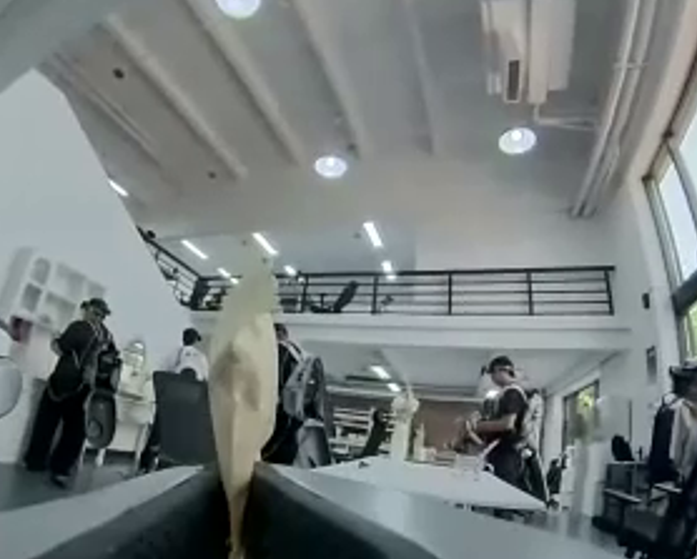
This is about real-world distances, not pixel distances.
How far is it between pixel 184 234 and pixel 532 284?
6.438 m

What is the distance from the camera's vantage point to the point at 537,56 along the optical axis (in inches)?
160.17

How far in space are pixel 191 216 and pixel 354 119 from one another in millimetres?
3891

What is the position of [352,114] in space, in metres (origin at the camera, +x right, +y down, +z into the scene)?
(0.137, -2.652, 5.915)

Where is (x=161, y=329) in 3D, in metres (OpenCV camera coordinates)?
(-2.501, 0.695, 4.660)

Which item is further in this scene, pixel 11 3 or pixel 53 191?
pixel 53 191

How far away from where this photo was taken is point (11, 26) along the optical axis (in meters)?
1.231

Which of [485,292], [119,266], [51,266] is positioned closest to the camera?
[51,266]

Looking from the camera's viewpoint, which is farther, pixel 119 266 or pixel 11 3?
pixel 119 266

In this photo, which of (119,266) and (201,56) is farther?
(201,56)

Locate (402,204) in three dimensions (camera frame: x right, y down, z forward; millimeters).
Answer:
(929, -1263, 6499)

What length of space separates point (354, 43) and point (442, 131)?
2016mm

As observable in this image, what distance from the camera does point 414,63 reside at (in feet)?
16.938

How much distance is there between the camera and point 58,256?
2961 millimetres

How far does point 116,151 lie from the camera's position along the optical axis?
6.239 meters

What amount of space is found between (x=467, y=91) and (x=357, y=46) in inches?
67.94

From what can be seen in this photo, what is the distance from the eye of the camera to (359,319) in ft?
18.940

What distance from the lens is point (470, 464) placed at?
51.35 inches

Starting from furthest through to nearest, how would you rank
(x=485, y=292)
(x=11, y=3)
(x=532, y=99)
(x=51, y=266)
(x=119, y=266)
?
(x=485, y=292) → (x=532, y=99) → (x=119, y=266) → (x=51, y=266) → (x=11, y=3)

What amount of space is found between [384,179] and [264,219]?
2.334 meters

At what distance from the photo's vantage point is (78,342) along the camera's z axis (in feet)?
7.334

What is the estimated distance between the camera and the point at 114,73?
495.1 centimetres

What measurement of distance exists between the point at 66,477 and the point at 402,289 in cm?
514.5
